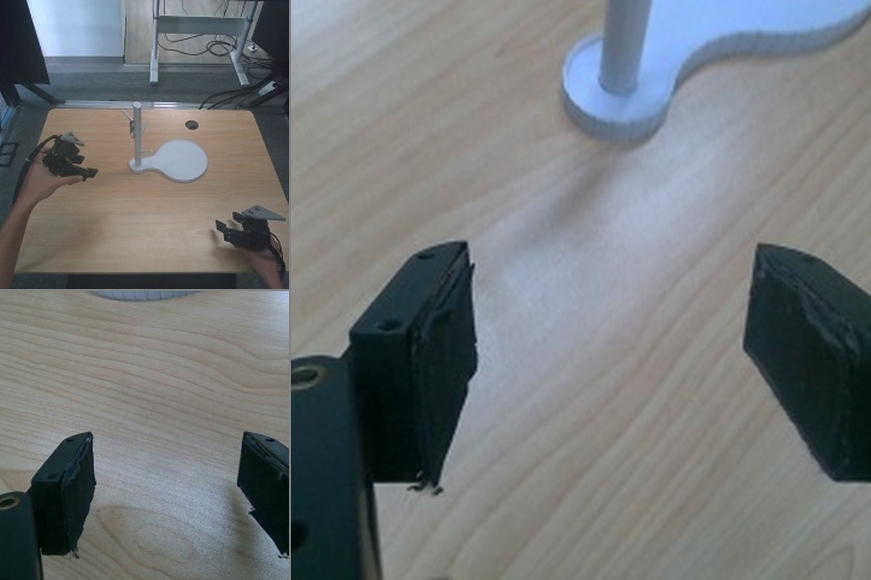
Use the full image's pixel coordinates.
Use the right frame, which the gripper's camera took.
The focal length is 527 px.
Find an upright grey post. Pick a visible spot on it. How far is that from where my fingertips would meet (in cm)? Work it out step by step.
Where the fingertips would meet: pixel (602, 267), depth ≈ 10.8 cm
Upright grey post: pixel (635, 73), depth ≈ 26.2 cm
Ahead = object depth − fingertip depth = 26.2 − 10.8 = 15.4 cm
Right of the fingertips ≈ 2.4 cm
Down from the fingertips ≈ -10.4 cm
Total distance = √(ahead² + right² + down²) = √(15.4² + 2.4² + (-10.4)²) = 18.7 cm
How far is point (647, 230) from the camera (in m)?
0.26
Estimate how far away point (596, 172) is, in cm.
26.9
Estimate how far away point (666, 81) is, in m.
0.27
